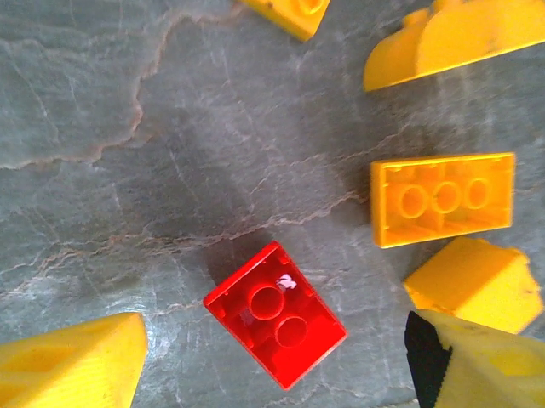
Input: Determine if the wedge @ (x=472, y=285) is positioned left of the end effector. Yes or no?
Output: no
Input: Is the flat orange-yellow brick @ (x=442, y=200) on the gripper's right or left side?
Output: From what I can see, right.
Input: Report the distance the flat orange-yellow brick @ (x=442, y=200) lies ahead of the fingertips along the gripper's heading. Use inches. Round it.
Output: Estimated 2 inches.
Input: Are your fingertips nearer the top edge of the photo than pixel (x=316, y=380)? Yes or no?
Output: Yes.
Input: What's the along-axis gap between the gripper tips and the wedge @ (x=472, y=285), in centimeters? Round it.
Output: Still 4 centimeters.
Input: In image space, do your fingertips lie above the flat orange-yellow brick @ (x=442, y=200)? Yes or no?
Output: No.
